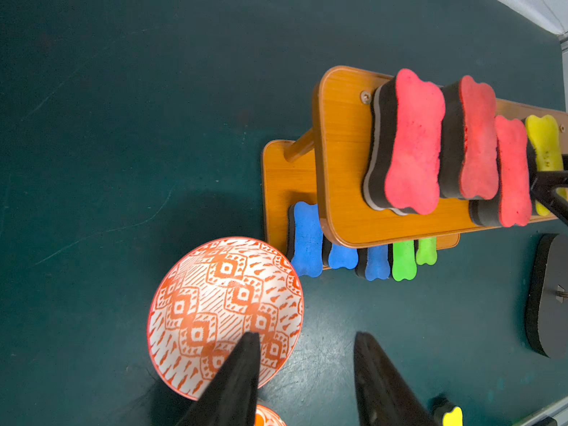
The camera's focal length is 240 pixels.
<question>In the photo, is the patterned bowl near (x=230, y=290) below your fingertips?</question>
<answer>no</answer>
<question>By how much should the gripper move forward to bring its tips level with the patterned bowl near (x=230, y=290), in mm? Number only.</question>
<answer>110</answer>
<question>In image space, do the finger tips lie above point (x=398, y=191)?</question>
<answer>no</answer>
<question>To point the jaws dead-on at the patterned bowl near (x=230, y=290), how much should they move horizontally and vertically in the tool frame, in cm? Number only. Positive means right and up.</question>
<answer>(-7.2, -7.8)</answer>
